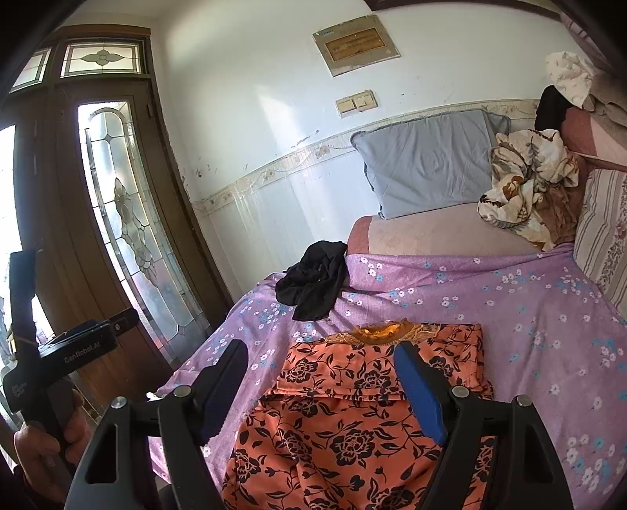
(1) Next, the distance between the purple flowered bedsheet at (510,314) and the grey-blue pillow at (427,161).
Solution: 23.5 in
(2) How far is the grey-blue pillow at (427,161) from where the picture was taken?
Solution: 29.2 in
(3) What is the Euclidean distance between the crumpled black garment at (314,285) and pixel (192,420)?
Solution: 30.2 in
